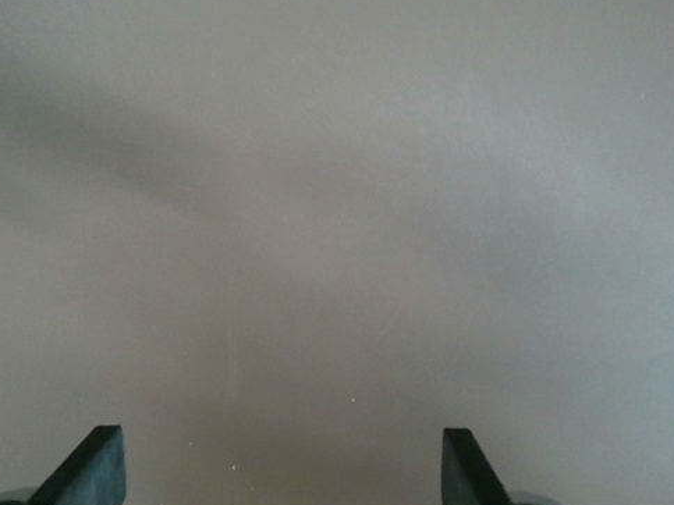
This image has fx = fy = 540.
1. Given the surface at <539, 450> and the surface at <638, 159>, return the one closer to the camera.
the surface at <638, 159>
2. For this image, determine the depth of the surface at <644, 241>. Measure in inches. A rough figure will do.
14 inches
3. For this image, determine the depth of the surface at <31, 295>. Measure in inches. A rough figure will do.
12 inches
4. How far does the camera sit from the surface at <407, 450>? Measure in inches. A rough figure will do.
15 inches
5. Hey, which is nearer the camera, the surface at <447, 316> or the surface at <348, 61>?
the surface at <348, 61>
